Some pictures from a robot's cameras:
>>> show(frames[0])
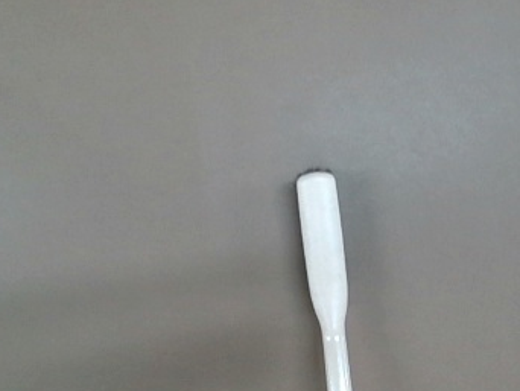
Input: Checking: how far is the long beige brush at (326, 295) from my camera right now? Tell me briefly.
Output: Somewhere near 57.0 centimeters.
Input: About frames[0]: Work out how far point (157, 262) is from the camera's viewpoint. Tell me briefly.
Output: 62.9 centimeters.
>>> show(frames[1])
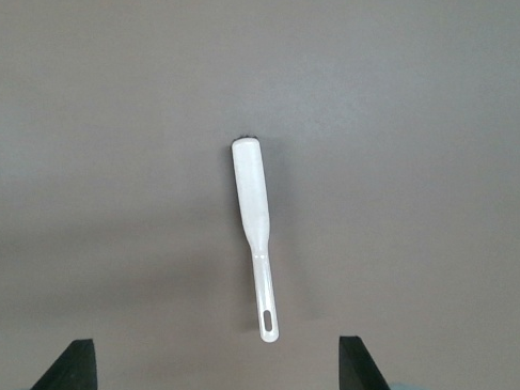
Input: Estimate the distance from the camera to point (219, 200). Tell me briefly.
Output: 60.8 centimeters.
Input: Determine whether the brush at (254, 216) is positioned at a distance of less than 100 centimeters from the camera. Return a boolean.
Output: true
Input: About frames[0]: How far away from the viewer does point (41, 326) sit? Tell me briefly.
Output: 64.2 centimeters or so.
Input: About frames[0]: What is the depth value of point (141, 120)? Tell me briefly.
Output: Depth: 62.7 centimeters.
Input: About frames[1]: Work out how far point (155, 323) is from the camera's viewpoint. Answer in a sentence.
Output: That's 62.5 centimeters.
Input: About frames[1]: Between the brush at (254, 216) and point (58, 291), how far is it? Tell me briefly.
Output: 32.5 centimeters or so.
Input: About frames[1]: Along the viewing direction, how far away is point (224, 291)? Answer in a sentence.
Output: The depth is 62.3 centimeters.
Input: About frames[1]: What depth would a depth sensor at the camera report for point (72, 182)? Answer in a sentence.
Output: It's 60.1 centimeters away.
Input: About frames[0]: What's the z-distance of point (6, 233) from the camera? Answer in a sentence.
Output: That's 64.5 centimeters.
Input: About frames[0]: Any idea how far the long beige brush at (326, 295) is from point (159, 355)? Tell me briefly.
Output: Around 19.5 centimeters.
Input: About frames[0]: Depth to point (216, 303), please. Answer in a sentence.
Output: The camera is 62.4 centimeters from point (216, 303).
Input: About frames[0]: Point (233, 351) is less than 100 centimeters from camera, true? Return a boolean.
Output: true
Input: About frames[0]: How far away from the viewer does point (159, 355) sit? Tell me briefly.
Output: 63.0 centimeters from the camera.
